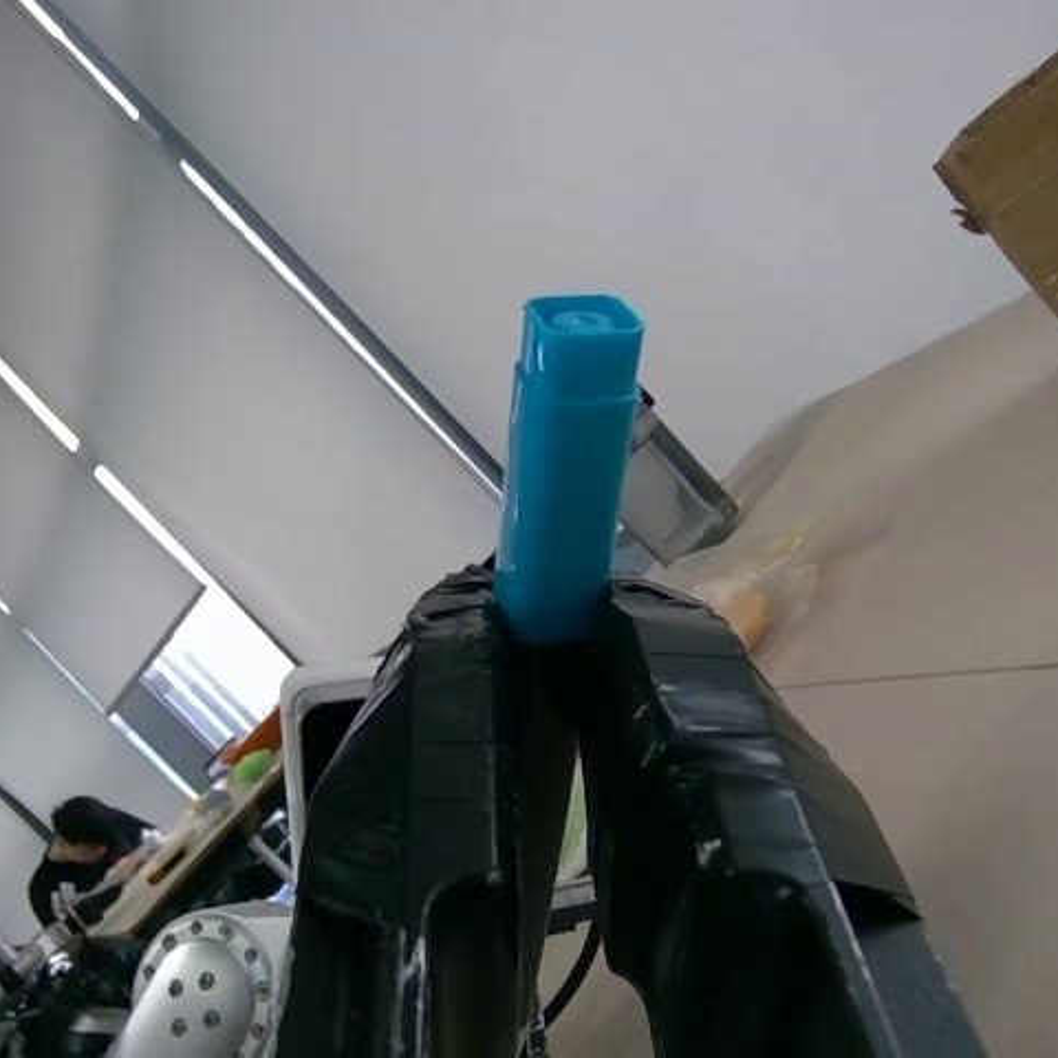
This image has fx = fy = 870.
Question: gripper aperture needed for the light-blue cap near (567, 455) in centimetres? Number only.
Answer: 1.1

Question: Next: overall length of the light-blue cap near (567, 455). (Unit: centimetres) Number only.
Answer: 3.2

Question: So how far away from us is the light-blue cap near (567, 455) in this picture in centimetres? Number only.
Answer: 7.6

